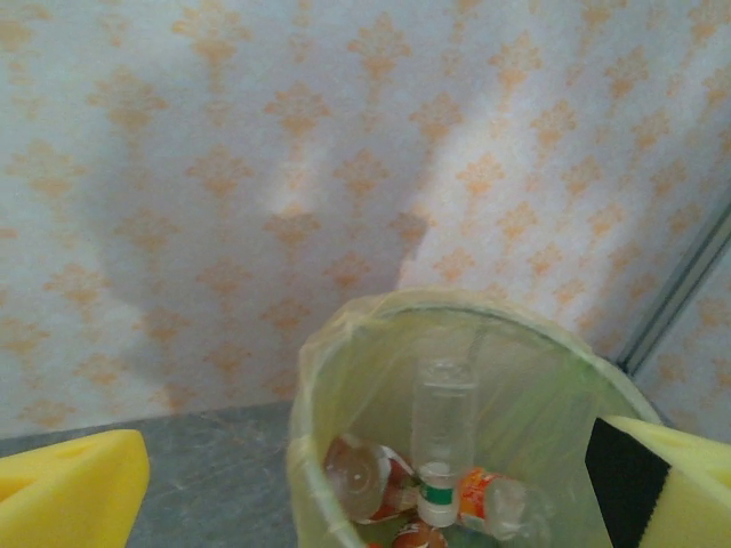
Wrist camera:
Operator: How far should the jaws open to grab the white-labelled bottle located at (x=446, y=387) in inches? Use a full sentence.
Robot: The white-labelled bottle located at (x=446, y=387) is approximately 2 in in width.
Operator: Length of the white-labelled bottle located at (x=446, y=387) in inches? Use a full sentence.
Robot: The length of the white-labelled bottle located at (x=446, y=387) is about 6 in.
Operator: What depth does the camera see the bin at in inches? Use a full sentence.
Robot: The bin lies at roughly 16 in from the camera.
Operator: What is the distance between the camera and the white-labelled bottle located at (x=446, y=387) in inches? Use a full sentence.
Robot: Measured from the camera, the white-labelled bottle located at (x=446, y=387) is 15 in away.
